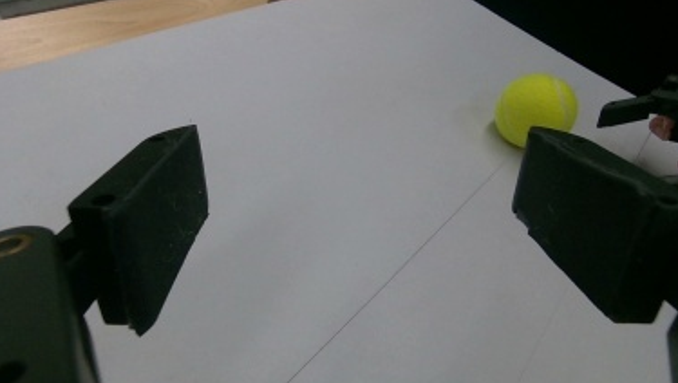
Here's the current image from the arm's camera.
the depth at the spot at 241,261 in mm? Tell me briefly.
Roughly 235 mm from the viewpoint.
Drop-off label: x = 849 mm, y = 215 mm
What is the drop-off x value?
849 mm
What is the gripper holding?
The gripper isn't holding anything; its jaws are open.
Estimate the distance from the camera to the loose ball at 536,109. (Unit: mm) Tell me briefly.
Looks like 329 mm.
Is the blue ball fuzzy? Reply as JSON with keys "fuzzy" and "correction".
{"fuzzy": true, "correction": "The ball is bright yellow, not blue."}
How far away does the spot at 465,340 sit from the point where this was shot in mm? Tell me briefly.
Depth: 239 mm.
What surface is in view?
It is a smooth, pale grey or white surface with thin lines on it.
What is the direct line distance between the spot at 47,324 and the loose ball at 536,109 in mm? Tell me briefly.
Approximately 356 mm.
